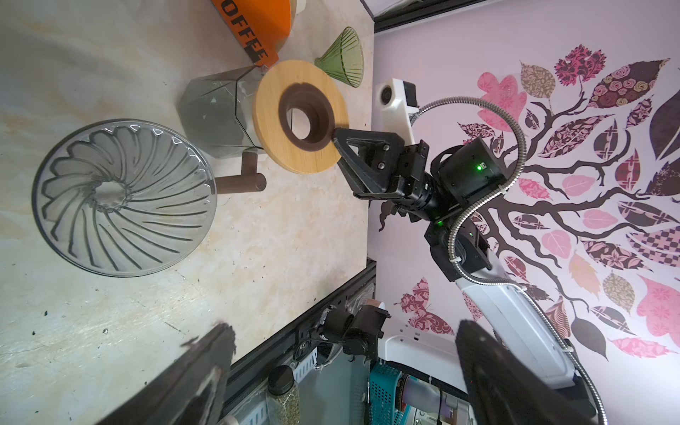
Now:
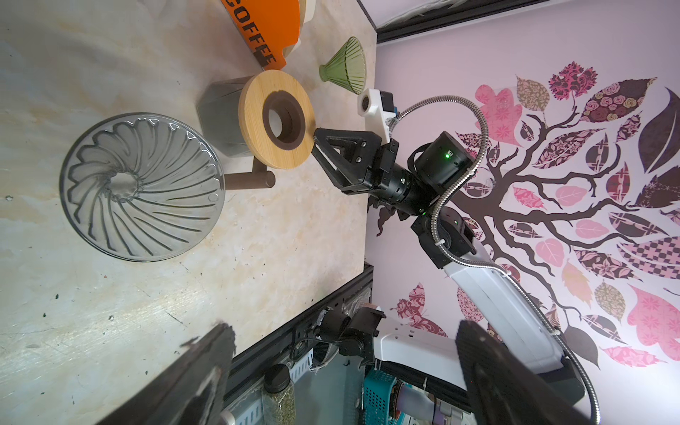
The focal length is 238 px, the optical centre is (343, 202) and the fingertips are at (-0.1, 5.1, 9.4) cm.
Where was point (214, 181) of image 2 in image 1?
[205, 186]
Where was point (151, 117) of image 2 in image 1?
[131, 123]
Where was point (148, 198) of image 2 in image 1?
[137, 207]
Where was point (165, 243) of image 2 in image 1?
[154, 255]
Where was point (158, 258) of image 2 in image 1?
[146, 272]
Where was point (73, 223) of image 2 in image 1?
[50, 242]
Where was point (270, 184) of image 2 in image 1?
[260, 187]
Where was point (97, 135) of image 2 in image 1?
[71, 146]
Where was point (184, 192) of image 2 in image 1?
[175, 199]
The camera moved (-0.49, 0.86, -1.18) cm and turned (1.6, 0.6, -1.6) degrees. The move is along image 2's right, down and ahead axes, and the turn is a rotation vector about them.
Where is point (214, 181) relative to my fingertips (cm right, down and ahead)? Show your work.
In image 1: (205, 186)
Lens distortion: small
With the camera's turn undone = (205, 186) rotated by (-1.6, -0.6, 1.6) degrees = (202, 189)
Shift in x = 202 − 214 = -12 px
Pixels from centre = 202 − 343 = -141 px
Depth = (focal length × move right − pixels from centre × move ahead) ÷ shift = (238 × (-0.49) − (-141) × (-1.18)) ÷ (-12) = (-116.62 − 166.38) ÷ (-12) = -283 ÷ (-12) = 23.6 cm
Right of the camera = (x − centre x) × depth ÷ focal length = (214 − 343) × 23.6 ÷ 238 = -12.8 cm
Down from the camera = (y − centre y) × depth ÷ focal length = (181 − 202) × 23.6 ÷ 238 = -2.1 cm
From the fingertips = (right, down, depth) − fingertips = (-12.8, -2.1, 23.6) − (-0.1, 5.1, 9.4) = (-12.7, -7.2, 14.2) cm
Between the fingers? no
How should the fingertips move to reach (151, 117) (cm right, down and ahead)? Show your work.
In image 1: (131, 123)
Lens distortion: small
With the camera's turn undone = (131, 123) rotated by (-1.6, -0.6, 1.6) degrees = (131, 124)
Shift in x = 131 − 151 = -20 px
Pixels from centre = 131 − 343 = -212 px
Depth = (focal length × move right − pixels from centre × move ahead) ÷ shift = (238 × (-0.49) − (-212) × (-1.18)) ÷ (-20) = (-116.62 − 250.16) ÷ (-20) = -366.78 ÷ (-20) = 18.3 cm
Right of the camera ≈ -14.9 cm
Down from the camera ≈ -6.2 cm
From the fingertips = (right, down, depth) − fingertips = (-14.9, -6.2, 18.3) − (-0.1, 5.1, 9.4) = (-14.8, -11.3, 8.9) cm
Between the fingers? no
